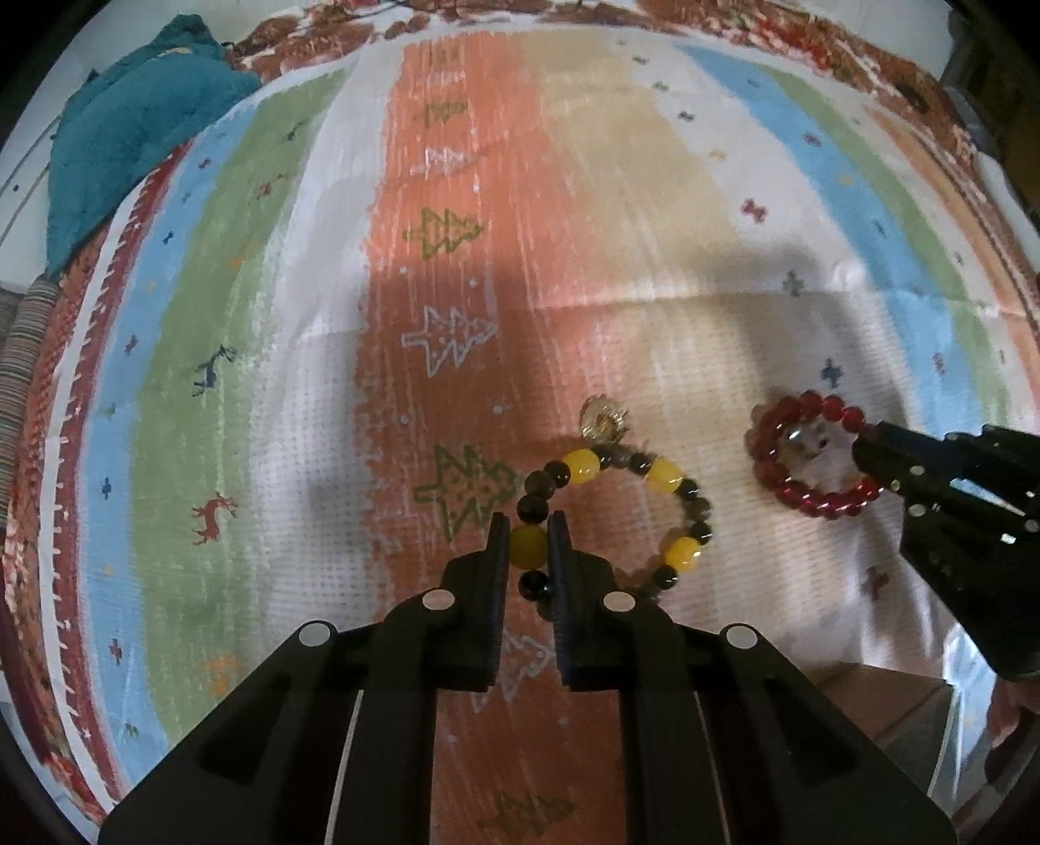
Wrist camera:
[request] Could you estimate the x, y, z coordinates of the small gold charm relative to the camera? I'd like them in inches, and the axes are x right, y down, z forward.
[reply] (1.2, -0.2, 6.4)
